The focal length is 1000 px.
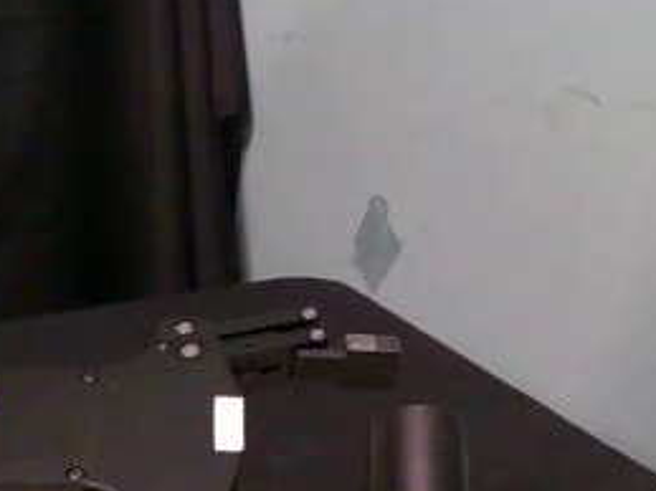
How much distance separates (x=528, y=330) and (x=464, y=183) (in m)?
0.109

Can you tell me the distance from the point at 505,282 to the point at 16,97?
49.5 centimetres

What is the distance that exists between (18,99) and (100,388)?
2.204 feet

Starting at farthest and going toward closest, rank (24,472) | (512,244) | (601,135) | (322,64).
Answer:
(322,64) > (512,244) > (601,135) > (24,472)

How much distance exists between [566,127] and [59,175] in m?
0.536

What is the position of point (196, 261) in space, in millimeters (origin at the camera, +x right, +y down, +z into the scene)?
(-119, 17, 922)

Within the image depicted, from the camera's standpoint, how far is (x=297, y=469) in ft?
1.656

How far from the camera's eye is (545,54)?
1.882 ft

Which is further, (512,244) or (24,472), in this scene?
(512,244)

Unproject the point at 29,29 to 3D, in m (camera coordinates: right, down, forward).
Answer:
(-0.256, -0.184, 0.892)

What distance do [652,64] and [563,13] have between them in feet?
0.256

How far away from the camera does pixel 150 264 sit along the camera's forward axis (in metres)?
0.913

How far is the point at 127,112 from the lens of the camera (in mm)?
896

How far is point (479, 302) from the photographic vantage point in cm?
65.3

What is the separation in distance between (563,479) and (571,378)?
10.4 centimetres

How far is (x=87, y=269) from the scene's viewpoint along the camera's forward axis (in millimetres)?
979

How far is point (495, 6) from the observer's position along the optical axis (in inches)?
24.03

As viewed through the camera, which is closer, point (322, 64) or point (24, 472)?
point (24, 472)

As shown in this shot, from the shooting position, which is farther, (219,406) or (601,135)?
(601,135)

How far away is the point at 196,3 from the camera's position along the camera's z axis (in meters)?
0.864

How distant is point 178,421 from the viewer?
10.83 inches

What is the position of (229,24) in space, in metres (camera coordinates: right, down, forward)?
(-0.084, -0.190, 0.890)

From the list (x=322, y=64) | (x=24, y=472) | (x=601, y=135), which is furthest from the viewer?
(x=322, y=64)
